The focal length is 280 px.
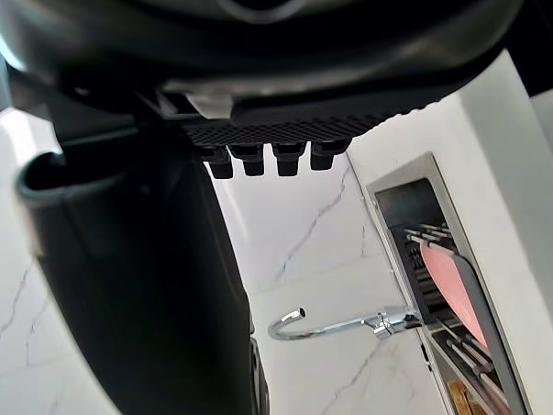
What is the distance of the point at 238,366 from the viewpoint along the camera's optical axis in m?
0.066

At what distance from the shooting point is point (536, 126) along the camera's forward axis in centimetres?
17.3

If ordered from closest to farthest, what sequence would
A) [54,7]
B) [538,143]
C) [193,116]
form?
1. [54,7]
2. [193,116]
3. [538,143]

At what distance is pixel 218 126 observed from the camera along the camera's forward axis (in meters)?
0.067

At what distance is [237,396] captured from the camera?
0.067 meters

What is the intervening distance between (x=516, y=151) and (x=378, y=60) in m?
0.184

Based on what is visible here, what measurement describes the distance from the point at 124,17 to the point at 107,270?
0.128 ft

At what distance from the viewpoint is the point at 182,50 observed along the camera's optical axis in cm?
4.5

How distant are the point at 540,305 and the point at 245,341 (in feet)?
0.747

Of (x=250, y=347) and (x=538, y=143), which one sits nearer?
(x=250, y=347)

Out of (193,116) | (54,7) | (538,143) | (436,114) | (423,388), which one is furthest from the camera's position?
(423,388)

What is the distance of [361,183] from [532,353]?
1.682 feet

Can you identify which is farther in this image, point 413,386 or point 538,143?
point 413,386

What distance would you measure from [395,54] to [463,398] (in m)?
0.784

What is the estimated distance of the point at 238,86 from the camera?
52 mm

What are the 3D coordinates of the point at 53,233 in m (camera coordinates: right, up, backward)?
(-0.036, -0.004, -0.044)

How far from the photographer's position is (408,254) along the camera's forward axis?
0.540 m

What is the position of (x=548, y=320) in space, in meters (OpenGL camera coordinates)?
(0.187, -0.078, -0.184)

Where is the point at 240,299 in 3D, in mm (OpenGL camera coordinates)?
(-9, -24, -70)

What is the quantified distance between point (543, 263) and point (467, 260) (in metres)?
0.097

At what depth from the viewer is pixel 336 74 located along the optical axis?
0.052 meters

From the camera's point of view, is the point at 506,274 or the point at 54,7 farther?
the point at 506,274

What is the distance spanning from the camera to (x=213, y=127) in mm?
68
